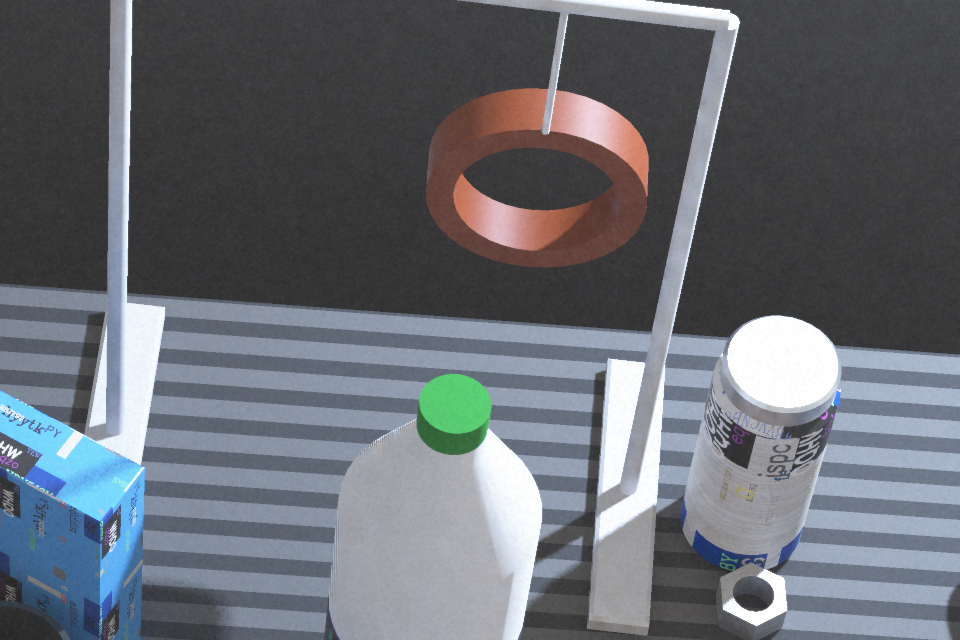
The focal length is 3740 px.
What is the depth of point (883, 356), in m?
1.97
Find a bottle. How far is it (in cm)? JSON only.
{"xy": [435, 528], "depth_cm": 156.8}
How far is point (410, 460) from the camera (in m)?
1.56
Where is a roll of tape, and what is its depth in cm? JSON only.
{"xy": [537, 229], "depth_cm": 174.6}
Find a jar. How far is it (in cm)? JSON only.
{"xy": [761, 443], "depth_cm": 178.2}
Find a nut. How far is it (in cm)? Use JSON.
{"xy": [758, 587], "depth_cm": 186.5}
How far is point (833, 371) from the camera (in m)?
1.78
